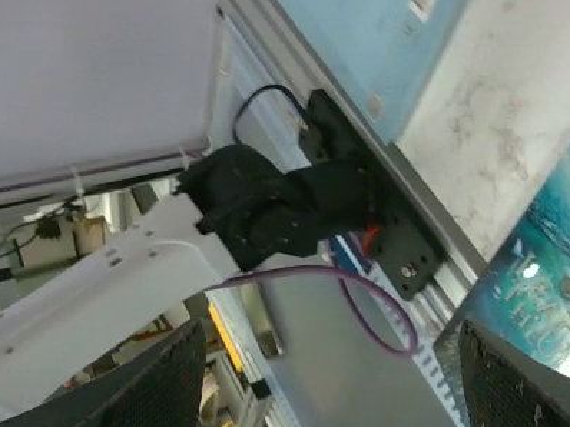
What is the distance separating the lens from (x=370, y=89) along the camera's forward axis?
0.433 m

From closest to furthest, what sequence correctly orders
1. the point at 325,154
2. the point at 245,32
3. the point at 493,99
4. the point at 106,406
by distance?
the point at 106,406
the point at 493,99
the point at 325,154
the point at 245,32

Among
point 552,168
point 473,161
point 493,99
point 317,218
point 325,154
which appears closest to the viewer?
point 552,168

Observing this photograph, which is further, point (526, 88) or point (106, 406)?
point (526, 88)

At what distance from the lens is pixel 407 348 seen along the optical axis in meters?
0.486

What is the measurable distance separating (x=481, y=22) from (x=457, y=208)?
126 mm

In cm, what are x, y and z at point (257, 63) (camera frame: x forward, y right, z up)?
(60.4, -2.8, 15.6)

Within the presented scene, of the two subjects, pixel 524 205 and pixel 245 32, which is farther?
pixel 245 32

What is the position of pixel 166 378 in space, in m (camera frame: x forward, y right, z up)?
(0.113, -0.024, -0.033)

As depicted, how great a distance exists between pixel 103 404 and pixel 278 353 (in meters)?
0.673

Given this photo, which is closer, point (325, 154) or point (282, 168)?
point (325, 154)

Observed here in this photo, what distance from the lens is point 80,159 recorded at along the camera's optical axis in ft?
2.440

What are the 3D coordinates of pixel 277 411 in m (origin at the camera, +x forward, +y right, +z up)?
(0.834, -0.011, -0.300)

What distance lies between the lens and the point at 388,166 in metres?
0.450

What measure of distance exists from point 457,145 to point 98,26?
422 mm

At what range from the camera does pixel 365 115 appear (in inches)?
17.52

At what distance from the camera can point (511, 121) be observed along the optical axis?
0.334m

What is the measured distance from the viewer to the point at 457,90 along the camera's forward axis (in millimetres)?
369

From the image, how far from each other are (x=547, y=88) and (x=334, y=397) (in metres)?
0.460

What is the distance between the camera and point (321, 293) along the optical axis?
2.013 feet

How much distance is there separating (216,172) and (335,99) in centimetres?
13.9

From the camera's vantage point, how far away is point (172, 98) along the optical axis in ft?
2.423

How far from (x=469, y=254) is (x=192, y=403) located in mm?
301
